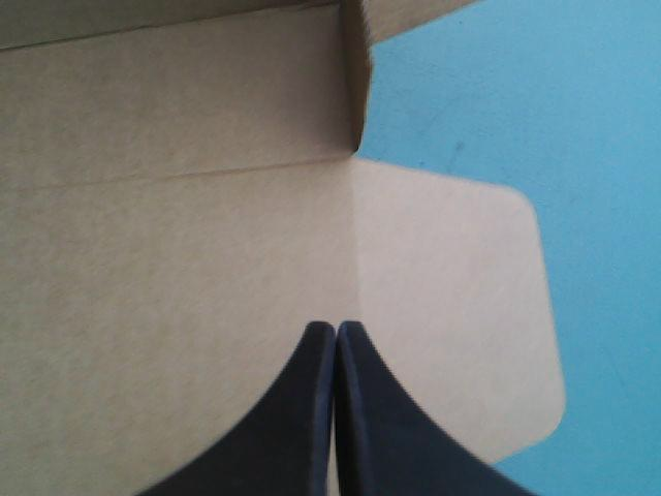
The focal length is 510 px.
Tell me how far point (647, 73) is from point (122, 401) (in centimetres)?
52.2

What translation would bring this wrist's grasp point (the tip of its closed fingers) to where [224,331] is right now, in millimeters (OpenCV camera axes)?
(-67, 35, 197)

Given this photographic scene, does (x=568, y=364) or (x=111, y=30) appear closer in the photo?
(x=568, y=364)

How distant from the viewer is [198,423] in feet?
0.965

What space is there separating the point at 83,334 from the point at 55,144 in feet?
0.461

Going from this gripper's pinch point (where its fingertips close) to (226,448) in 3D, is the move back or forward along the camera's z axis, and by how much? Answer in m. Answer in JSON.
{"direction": "back", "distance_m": 0.053}

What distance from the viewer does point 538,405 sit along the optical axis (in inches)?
12.90

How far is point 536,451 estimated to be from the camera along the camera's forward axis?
12.39 inches

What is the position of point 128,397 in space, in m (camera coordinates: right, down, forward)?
(-0.115, 0.099, 0.295)

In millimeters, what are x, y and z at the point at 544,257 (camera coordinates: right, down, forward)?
(159, 25, 378)

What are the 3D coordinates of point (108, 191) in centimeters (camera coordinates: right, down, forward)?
(-15.0, -2.2, 35.0)

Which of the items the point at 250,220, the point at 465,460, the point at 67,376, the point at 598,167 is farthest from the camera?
the point at 598,167

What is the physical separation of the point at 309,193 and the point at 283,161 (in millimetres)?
33

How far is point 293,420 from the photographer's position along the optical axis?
3.07 inches

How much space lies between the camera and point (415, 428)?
7.7 centimetres

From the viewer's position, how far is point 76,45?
1.312 ft

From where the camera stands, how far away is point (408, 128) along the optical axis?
414mm

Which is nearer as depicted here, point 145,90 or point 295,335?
point 295,335

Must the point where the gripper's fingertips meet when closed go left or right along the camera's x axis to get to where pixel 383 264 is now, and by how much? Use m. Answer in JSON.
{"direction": "right", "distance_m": 0.037}

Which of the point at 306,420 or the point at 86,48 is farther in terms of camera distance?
the point at 86,48

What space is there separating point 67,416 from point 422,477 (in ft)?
0.927

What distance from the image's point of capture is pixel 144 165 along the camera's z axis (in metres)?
0.363

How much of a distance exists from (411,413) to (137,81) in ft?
1.240

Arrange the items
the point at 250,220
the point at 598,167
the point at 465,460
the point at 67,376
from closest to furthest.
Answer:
the point at 465,460 → the point at 67,376 → the point at 250,220 → the point at 598,167

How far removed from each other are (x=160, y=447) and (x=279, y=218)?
6.26 inches

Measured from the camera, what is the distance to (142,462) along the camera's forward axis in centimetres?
28.1

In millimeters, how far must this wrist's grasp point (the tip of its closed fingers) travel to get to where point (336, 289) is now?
220
